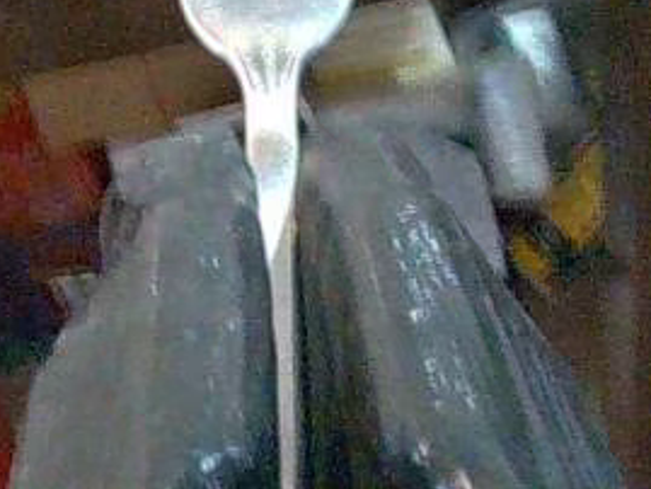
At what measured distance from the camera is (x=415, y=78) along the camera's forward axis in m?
1.071

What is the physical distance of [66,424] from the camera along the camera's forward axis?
2.45 inches

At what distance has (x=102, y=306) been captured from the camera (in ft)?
0.230

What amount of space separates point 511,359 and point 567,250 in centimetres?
105.3

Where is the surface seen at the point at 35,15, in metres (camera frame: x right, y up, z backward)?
(-0.149, 0.117, -0.481)

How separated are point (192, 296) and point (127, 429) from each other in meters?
0.012

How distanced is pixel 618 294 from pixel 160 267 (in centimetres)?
64.6

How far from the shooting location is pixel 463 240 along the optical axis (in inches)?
2.97

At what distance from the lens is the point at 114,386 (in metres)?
0.063

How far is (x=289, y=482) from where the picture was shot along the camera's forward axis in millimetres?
75

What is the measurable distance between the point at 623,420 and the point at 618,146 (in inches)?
9.59

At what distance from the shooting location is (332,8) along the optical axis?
0.109 m

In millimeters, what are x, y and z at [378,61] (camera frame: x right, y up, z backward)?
(56, 201, -1080)

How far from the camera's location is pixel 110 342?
66 millimetres

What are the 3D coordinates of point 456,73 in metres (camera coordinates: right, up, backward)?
(0.136, 0.184, -1.066)

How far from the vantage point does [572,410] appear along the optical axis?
2.72 inches
